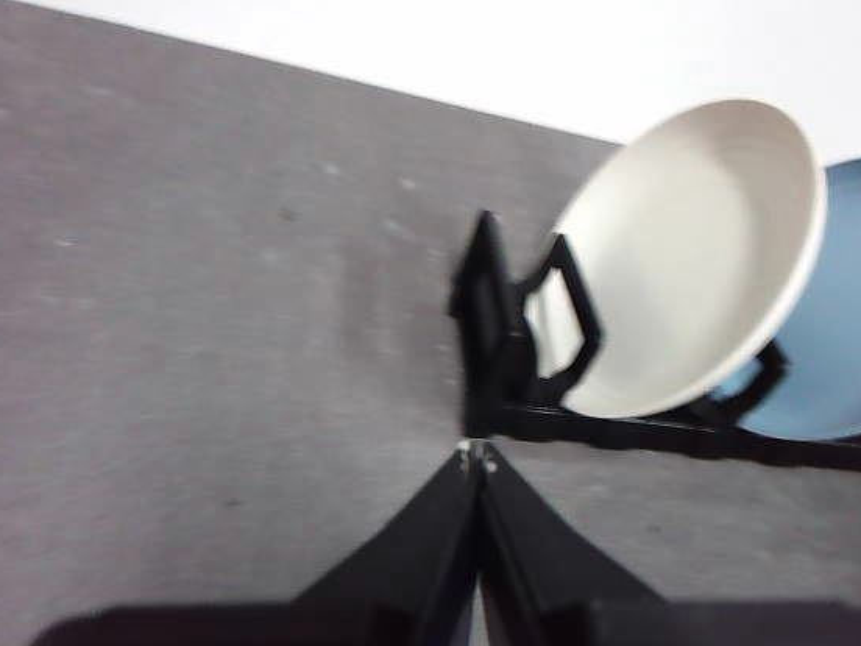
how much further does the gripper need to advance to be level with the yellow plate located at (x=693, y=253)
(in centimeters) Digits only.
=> 28.8
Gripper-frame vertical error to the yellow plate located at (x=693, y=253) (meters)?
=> down: 0.035
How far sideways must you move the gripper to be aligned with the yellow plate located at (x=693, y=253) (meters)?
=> right: 0.126
